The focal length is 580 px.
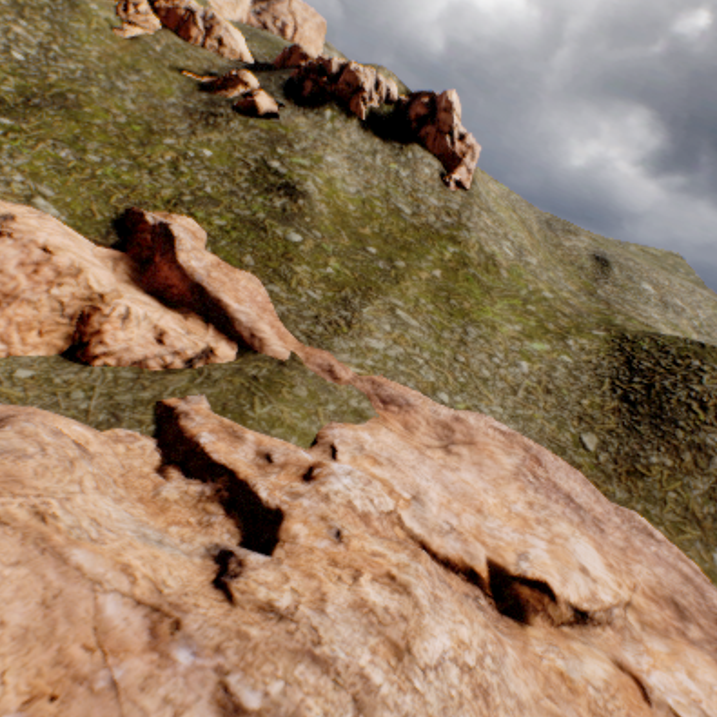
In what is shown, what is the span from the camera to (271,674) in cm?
1410

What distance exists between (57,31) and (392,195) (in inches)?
1509

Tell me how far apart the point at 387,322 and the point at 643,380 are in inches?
769

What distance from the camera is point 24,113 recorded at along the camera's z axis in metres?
50.4

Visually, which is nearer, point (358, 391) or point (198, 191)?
point (358, 391)

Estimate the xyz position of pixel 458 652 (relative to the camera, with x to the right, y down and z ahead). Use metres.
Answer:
(2.94, 8.47, 16.41)

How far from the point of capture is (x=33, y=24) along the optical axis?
63279mm

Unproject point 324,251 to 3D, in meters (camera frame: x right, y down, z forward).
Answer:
(-2.43, -8.43, 46.58)

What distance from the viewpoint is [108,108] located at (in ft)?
184

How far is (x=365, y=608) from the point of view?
54.0ft

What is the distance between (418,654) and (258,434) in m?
13.7

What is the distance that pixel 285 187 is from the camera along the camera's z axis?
5239cm

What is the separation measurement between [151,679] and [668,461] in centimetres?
3227

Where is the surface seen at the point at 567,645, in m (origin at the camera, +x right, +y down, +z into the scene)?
(7.79, 10.63, 20.60)

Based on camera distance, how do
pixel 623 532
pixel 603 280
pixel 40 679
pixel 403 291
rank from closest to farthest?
pixel 40 679 < pixel 623 532 < pixel 403 291 < pixel 603 280

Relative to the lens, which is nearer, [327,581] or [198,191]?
[327,581]

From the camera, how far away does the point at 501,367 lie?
40.6m

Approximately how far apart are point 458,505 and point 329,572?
9.61 metres

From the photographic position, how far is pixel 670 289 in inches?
2835

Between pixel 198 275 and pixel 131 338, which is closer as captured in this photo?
pixel 131 338

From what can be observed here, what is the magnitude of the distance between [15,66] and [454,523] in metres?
58.2

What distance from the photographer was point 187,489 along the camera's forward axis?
22.6 metres

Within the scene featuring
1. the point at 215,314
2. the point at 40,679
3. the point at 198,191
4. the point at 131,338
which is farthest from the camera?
the point at 198,191
